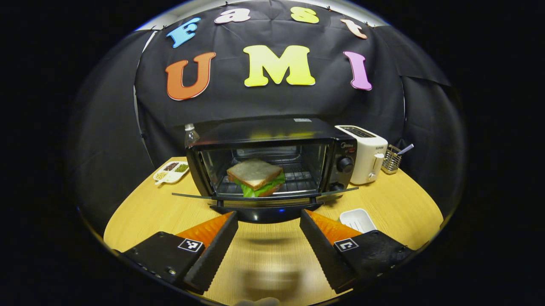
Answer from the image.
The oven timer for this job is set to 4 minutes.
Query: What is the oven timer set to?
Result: The oven timer is set to 4 minutes.
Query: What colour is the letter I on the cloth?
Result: The letter I is pink.
Query: Which object has the greater depth, the bottle near (190, 134) or the white toaster near (366, 153)?
Result: bottle
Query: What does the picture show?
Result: A gripper faces a small oven with a sandwich in it, set on a wooden table in front of a dark cloth with colourful letters.
